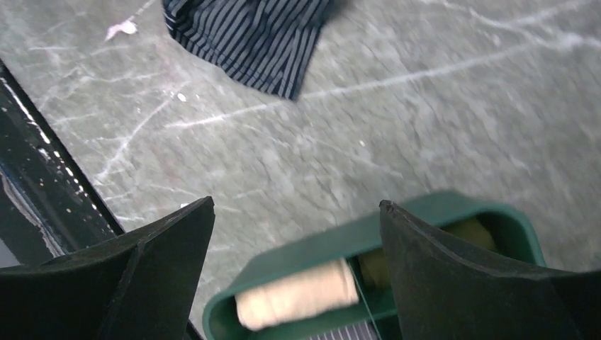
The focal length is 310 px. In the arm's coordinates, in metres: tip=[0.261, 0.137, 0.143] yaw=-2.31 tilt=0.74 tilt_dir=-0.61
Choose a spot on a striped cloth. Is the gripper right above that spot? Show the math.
Striped cloth: pixel (253, 37)
Spot straight below the gripper: (317, 168)
Gap right in the picture ≈ -0.057 m
Gap up in the picture ≈ 0.114 m
Picture right, in the arm's axes = (cos(yaw), sin(yaw)) = (cos(-2.31), sin(-2.31)) = (-0.674, -0.739)
Picture up, in the arm's axes = (-sin(yaw), cos(yaw)) = (0.739, -0.674)
Move = gap right · picture right + gap up · picture up = -0.057 · (-0.674, -0.739) + 0.114 · (0.739, -0.674) = (0.123, -0.035) m
Goal = tip + move = (0.261, 0.137) + (0.123, -0.035) = (0.384, 0.102) m
Distance to move = √(0.123² + (-0.035)²) = 0.128 m
Lined up (within 0.02 m)? 0.128 ≥ 0.02, so no
